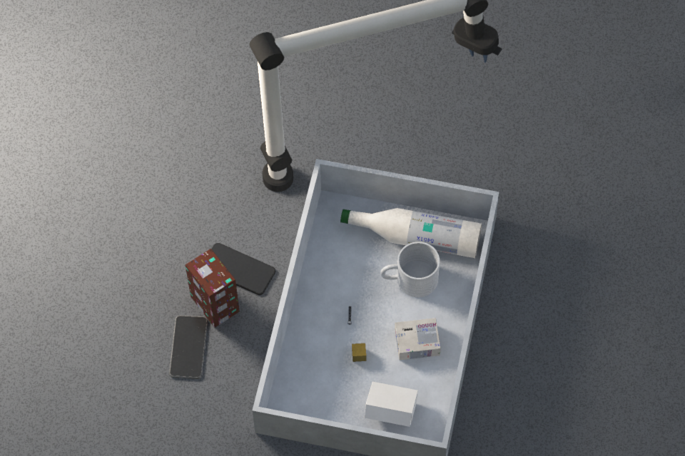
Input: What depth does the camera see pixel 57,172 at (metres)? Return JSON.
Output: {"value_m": 4.53}
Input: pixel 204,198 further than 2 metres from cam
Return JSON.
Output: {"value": true}
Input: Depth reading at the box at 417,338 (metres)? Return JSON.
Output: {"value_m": 4.29}
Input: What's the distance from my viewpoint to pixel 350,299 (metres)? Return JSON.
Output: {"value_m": 4.37}
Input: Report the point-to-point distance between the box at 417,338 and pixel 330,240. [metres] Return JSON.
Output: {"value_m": 0.32}
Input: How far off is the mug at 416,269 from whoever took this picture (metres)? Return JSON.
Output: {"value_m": 4.40}
